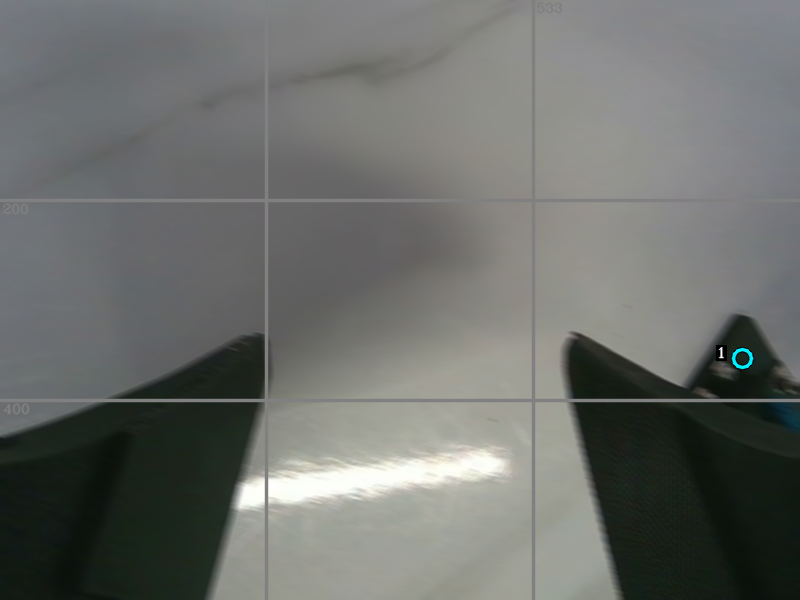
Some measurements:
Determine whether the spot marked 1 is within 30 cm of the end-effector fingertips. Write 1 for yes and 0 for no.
1

